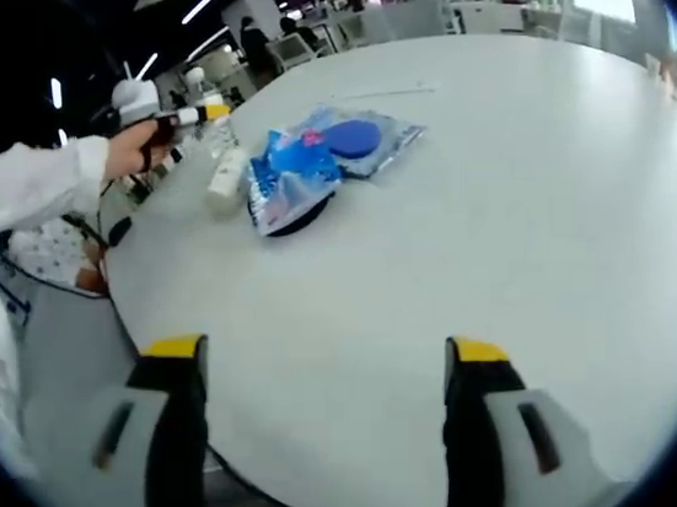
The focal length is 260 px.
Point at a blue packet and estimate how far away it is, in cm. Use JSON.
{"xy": [295, 174], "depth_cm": 23.4}
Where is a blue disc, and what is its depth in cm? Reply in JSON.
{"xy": [355, 138], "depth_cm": 33.2}
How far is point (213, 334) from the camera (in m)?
0.224
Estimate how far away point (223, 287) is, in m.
0.262
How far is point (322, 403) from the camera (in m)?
0.148
